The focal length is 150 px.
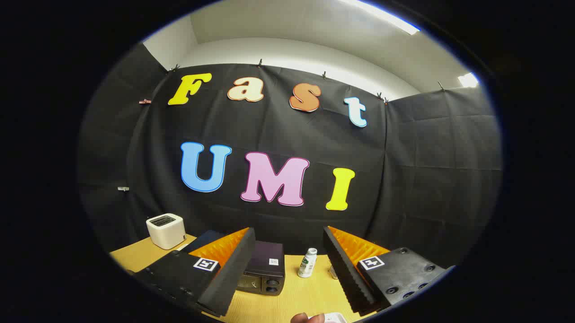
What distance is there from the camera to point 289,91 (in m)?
0.81

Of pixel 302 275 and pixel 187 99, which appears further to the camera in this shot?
pixel 187 99

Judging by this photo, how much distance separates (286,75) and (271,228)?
107.5 centimetres

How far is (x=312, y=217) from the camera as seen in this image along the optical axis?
801mm

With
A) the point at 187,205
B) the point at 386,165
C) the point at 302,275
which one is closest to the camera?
the point at 302,275

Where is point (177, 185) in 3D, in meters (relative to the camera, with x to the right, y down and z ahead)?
(-0.652, 0.116, 0.654)

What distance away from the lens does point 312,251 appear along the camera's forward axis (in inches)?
18.16

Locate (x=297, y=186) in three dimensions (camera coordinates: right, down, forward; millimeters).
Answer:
(33, 117, 785)

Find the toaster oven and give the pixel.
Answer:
(265, 271)

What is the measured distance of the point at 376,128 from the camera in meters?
0.94

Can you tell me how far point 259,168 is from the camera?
74.7 cm

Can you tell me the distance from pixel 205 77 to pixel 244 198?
0.96 metres

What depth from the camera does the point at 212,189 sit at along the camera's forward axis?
2.297 ft

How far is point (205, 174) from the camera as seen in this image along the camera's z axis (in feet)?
2.28

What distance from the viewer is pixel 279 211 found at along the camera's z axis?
76.4cm

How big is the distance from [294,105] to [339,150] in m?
0.41

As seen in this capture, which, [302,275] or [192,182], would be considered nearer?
[302,275]

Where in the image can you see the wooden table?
(310, 293)

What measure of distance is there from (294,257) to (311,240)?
17.5cm
